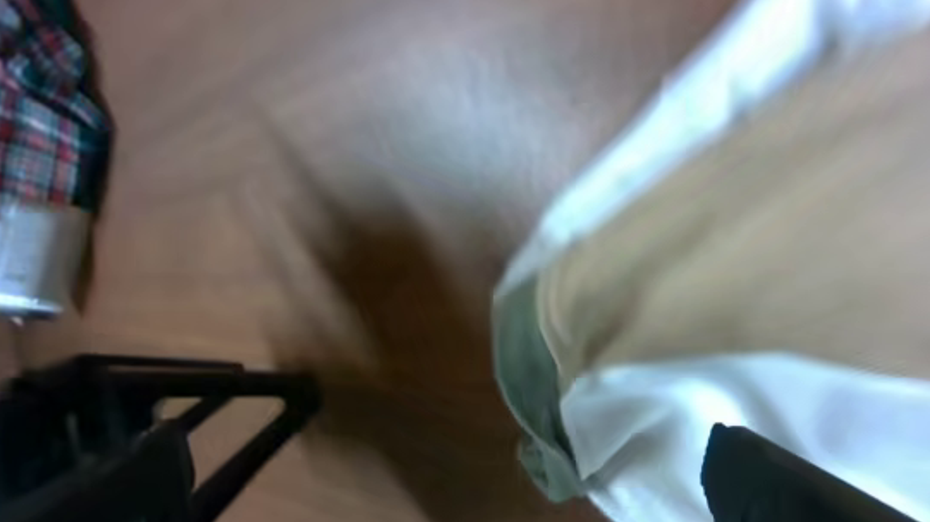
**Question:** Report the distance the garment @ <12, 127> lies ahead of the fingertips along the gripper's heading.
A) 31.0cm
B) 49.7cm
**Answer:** A

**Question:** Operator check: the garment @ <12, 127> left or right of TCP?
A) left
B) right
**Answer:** A

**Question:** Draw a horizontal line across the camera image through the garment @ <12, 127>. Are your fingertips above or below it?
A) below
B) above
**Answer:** A

